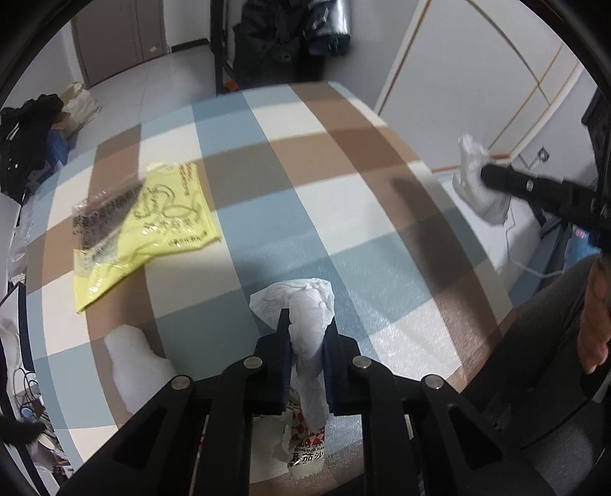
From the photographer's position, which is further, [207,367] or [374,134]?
[374,134]

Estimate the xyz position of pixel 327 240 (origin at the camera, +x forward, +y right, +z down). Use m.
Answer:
(0.165, 0.016, -0.013)

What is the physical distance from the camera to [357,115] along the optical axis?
234 mm

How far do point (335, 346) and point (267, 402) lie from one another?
0.119 feet

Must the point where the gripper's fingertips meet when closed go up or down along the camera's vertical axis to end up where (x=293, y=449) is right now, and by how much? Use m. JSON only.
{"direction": "down", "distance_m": 0.068}

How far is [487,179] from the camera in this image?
11.8 cm

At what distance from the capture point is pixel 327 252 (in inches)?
6.36

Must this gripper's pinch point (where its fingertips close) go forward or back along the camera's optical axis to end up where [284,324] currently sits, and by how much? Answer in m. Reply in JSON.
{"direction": "back", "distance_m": 0.026}

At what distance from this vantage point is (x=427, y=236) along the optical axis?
180 millimetres

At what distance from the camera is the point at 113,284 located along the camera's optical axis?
120 millimetres

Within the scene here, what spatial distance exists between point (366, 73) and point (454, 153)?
532 mm

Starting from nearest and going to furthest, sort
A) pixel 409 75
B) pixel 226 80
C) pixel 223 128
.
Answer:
pixel 223 128
pixel 409 75
pixel 226 80

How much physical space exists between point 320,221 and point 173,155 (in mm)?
147

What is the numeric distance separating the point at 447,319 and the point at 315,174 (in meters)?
0.16

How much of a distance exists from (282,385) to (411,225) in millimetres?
164

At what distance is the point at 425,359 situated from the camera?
5.57 inches

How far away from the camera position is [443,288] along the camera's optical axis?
0.540 ft

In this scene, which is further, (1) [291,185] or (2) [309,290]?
(1) [291,185]

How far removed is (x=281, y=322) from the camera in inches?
4.19

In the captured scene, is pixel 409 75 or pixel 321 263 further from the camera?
pixel 409 75

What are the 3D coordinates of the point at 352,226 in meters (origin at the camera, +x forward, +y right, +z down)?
(0.173, 0.035, -0.025)

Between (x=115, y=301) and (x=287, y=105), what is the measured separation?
0.825ft

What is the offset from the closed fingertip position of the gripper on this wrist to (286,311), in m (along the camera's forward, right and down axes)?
(-0.015, -0.009, -0.009)

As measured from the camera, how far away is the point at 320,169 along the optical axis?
19.0cm

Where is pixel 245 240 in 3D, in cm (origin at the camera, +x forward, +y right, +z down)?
(15.5, -4.0, -1.3)

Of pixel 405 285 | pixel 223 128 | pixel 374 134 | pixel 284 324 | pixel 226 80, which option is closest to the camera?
pixel 284 324

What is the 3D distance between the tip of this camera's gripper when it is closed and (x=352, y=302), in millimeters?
38
